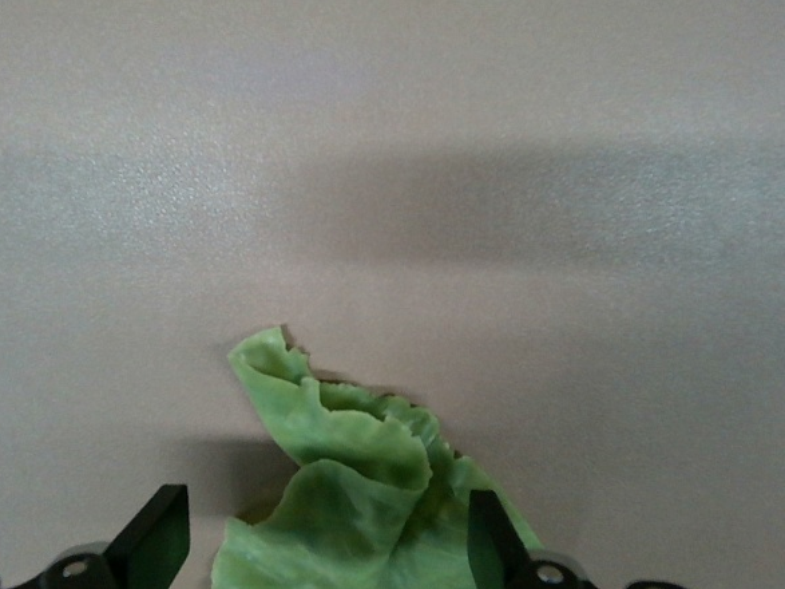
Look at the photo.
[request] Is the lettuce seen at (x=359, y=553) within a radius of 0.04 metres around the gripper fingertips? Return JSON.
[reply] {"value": true}
